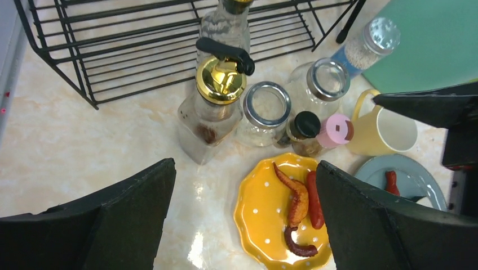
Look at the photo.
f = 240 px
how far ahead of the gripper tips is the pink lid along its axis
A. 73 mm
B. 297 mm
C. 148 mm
C

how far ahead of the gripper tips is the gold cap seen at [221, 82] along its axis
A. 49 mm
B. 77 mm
A

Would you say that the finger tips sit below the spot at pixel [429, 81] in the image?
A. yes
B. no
A

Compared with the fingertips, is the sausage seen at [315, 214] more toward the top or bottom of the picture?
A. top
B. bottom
B

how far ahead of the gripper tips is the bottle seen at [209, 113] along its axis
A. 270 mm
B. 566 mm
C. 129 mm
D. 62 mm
D

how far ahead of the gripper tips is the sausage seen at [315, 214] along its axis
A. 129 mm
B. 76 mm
B

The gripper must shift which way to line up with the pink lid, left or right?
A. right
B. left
A

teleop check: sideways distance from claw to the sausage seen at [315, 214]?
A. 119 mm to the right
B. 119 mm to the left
A

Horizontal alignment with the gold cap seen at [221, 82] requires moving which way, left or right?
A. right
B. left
B

